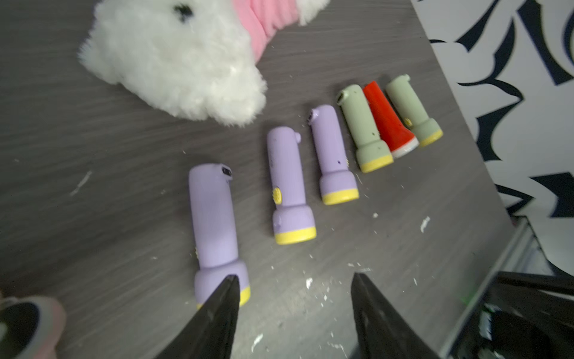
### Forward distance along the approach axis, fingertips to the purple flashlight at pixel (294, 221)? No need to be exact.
10 cm

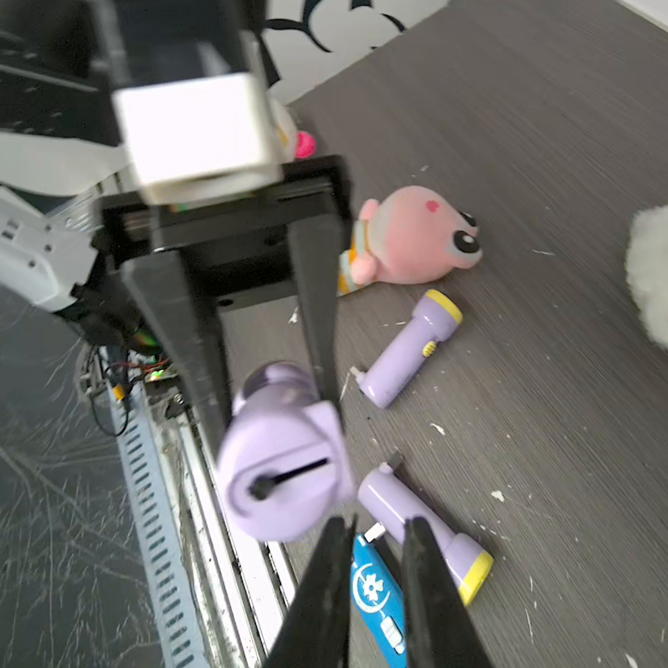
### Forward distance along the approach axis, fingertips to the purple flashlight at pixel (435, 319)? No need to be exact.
33 cm

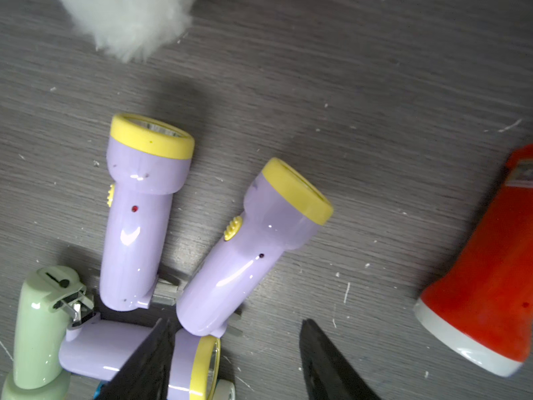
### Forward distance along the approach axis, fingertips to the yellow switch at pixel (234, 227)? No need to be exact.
5 cm

